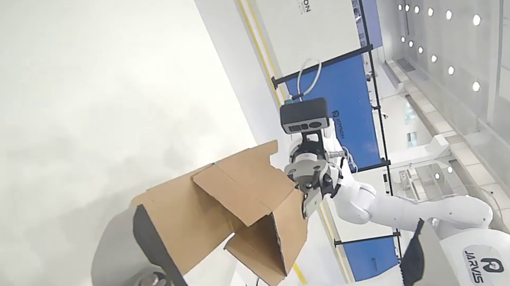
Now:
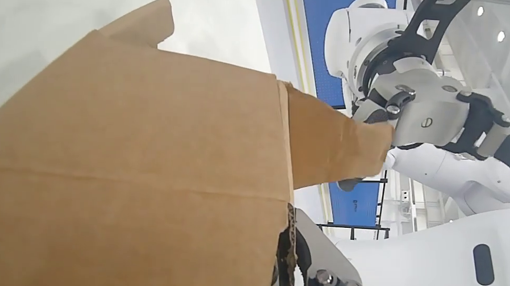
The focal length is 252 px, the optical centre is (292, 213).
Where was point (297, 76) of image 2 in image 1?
hidden
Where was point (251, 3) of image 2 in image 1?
[244, 121]
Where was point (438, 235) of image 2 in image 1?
hidden
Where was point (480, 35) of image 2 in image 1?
[457, 90]
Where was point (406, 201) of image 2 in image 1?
hidden
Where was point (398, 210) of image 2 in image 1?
hidden
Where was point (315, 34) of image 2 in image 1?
hidden
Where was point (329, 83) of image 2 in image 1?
hidden
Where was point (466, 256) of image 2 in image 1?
hidden
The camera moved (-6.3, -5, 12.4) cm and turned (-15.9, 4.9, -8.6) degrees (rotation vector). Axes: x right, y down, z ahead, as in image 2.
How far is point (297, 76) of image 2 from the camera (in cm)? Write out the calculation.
Same point in image 1: hidden, so can't triangulate
Depth ~ 292.3 cm
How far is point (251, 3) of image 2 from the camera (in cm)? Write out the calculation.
Same point in image 1: (244, 121)
Lens distortion: too large to triangulate
Depth ~ 53.0 cm
